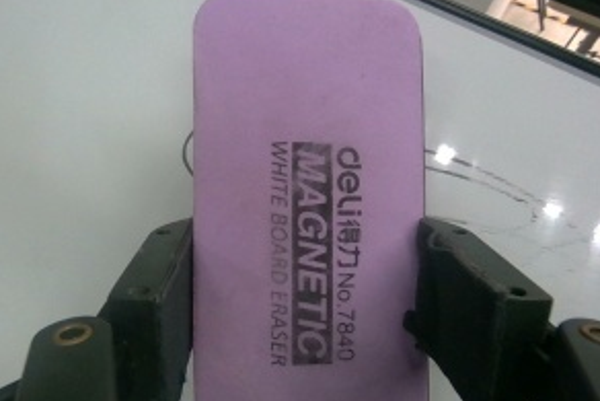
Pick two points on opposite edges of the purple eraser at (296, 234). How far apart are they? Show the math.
Physical size ≈ 4.6 cm
Opposite edges: (194, 235), (414, 233)
Size in pixels = √((414 - 194)² + (235 - 233)²) = 220 px
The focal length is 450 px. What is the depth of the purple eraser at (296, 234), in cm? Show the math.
Distance from the camera = focal length × physical size / size in pixels = 450 × 4.6 / 220 = 9.4 cm
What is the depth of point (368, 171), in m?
0.093
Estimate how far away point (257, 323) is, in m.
0.093
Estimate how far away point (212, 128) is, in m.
0.091
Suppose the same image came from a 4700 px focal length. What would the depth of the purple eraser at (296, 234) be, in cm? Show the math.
Distance from the camera = focal length × physical size / size in pixels = 4700 × 4.6 / 220 = 98.3 cm
